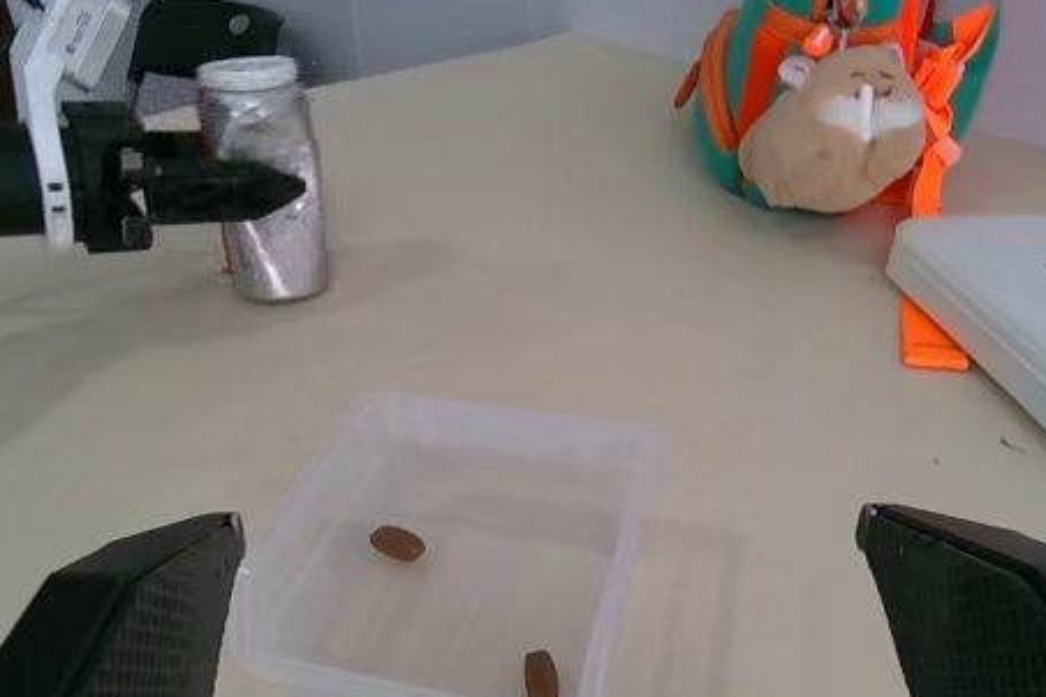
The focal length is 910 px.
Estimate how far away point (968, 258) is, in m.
0.408
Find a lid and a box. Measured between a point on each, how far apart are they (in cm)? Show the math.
Lid: pixel (258, 72), depth ≈ 40.3 cm
Box: pixel (526, 505), depth ≈ 32.6 cm
Difference across the image ≈ 22.2 cm
Depth difference = 40.3 - 32.6 = 7.7 cm
Distance = √(difference across the image² + depth difference²) = √(22.2² + 7.7²) = 23.5 cm
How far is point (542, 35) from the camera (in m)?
0.916
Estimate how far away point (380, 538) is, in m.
0.309
